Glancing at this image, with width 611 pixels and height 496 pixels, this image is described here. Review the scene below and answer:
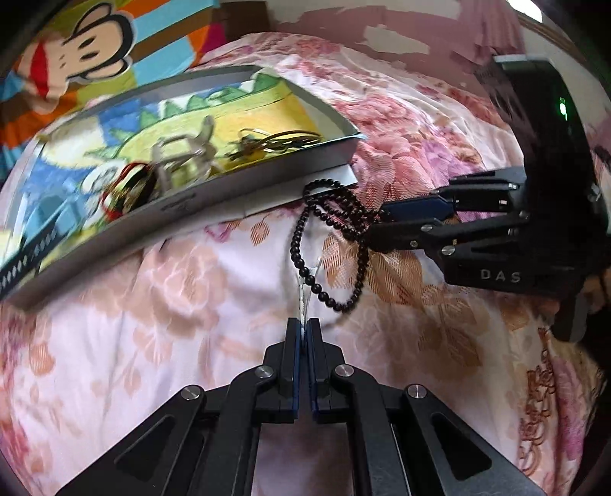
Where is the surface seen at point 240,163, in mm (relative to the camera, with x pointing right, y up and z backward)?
(-50, 83, -174)

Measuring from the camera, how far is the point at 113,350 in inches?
3.84

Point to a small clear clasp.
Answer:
(305, 289)

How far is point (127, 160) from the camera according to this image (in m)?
0.17

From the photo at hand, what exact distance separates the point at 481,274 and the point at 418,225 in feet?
0.18

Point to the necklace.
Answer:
[328, 244]

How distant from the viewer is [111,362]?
0.09m

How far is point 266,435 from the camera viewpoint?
87 mm

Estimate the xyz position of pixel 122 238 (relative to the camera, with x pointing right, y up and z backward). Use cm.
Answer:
(-11.5, 1.8, -11.9)

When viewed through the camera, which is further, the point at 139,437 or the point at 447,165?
the point at 447,165

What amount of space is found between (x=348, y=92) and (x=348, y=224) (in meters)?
0.35

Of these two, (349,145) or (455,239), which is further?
(349,145)

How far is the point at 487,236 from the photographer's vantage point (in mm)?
91

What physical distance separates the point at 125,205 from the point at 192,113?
0.16 m

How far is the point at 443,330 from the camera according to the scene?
4.41 inches

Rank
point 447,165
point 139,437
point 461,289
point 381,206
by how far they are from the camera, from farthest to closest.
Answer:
point 447,165, point 381,206, point 461,289, point 139,437

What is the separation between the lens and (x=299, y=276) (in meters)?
0.14

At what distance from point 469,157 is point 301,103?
217 mm

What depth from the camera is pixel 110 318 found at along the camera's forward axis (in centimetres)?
10.8
